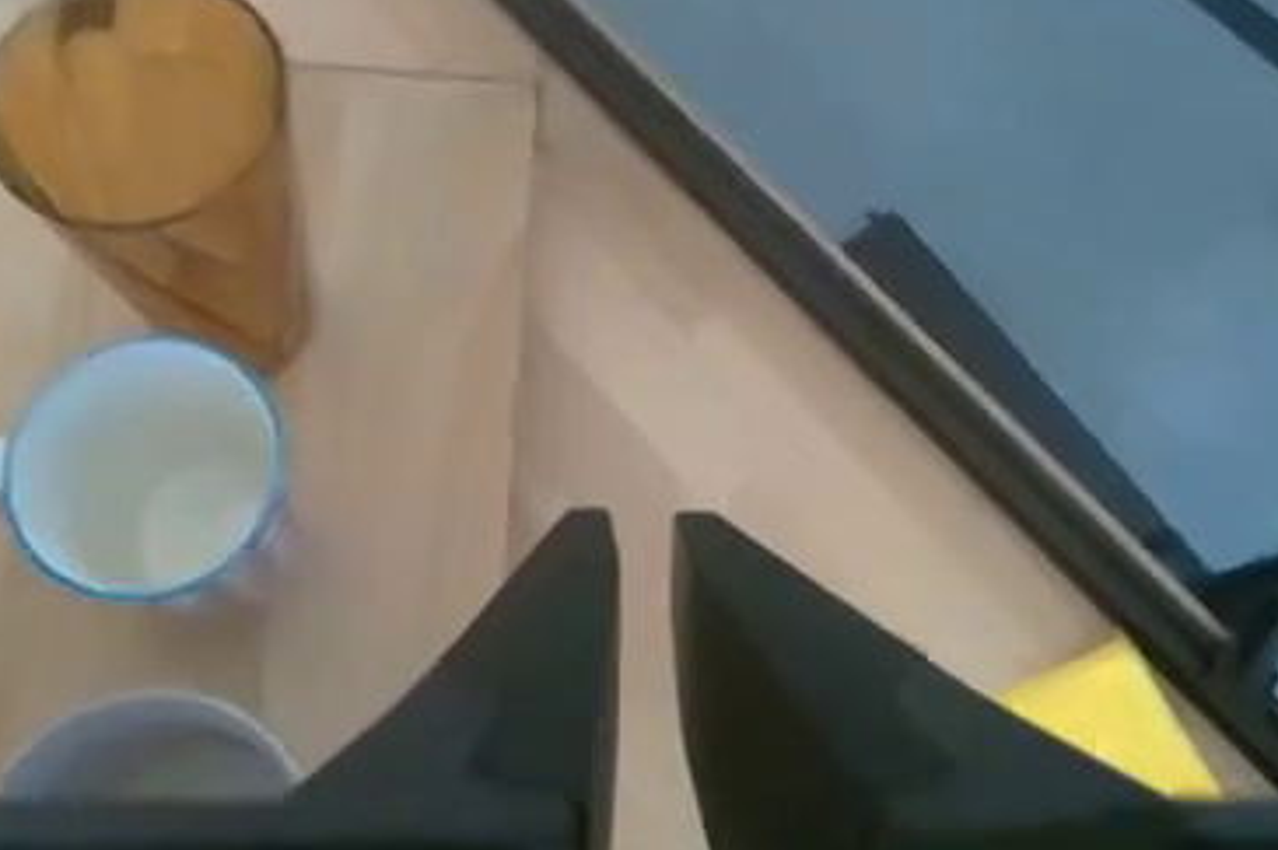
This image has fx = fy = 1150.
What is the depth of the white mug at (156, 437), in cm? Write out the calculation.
Physical size ≈ 8.2 cm
Endpoints: (48, 571), (225, 354)
Size in the image = √((225 - 48)² + (571 - 354)²) = 280 px
Distance from the camera = focal length × physical size / size in the image = 1150 × 8.2 / 280 = 33.7 cm
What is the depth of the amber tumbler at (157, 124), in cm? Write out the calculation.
Physical size ≈ 11.1 cm
Endpoints: (35, 9), (302, 261)
Size in the image = √((302 - 35)² + (261 - 9)²) = 367 px
Distance from the camera = focal length × physical size / size in the image = 1150 × 11.1 / 367 = 34.8 cm
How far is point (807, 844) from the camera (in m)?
0.071
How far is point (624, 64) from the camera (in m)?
0.576
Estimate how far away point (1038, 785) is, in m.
0.061
